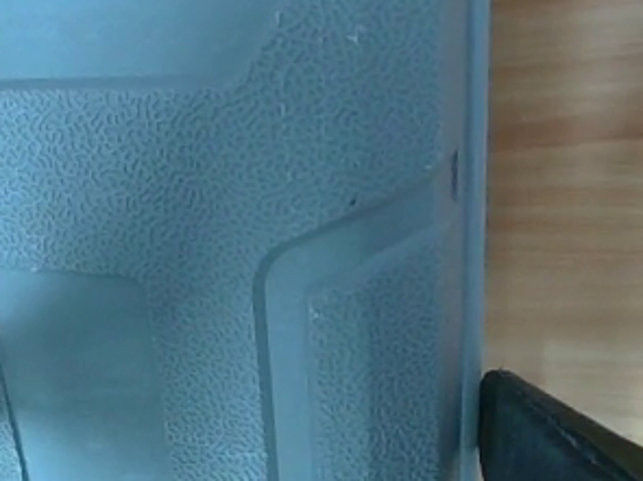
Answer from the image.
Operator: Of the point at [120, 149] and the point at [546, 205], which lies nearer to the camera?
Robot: The point at [120, 149] is nearer the lens.
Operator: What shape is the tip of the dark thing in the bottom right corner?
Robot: Rounded
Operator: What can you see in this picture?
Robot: A textured blue-grey plastic case or lid, a wooden surface, and a dark gripper tip in the lower right corner.
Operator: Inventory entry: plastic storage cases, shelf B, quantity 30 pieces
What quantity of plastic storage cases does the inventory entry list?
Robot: 30 pieces
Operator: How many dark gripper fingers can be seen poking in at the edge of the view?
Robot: One
